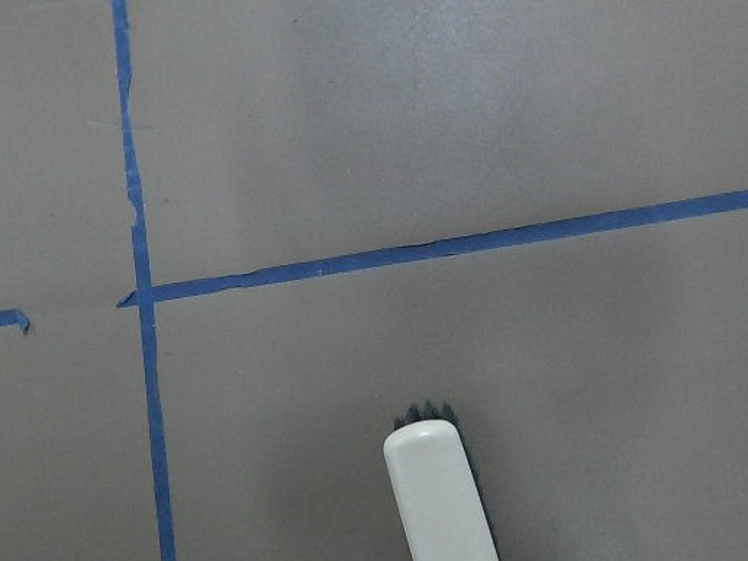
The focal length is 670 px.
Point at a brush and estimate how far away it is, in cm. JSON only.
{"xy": [435, 484], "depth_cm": 32.4}
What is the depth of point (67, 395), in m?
0.421
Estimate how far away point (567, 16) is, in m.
0.386
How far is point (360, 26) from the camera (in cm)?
40.7
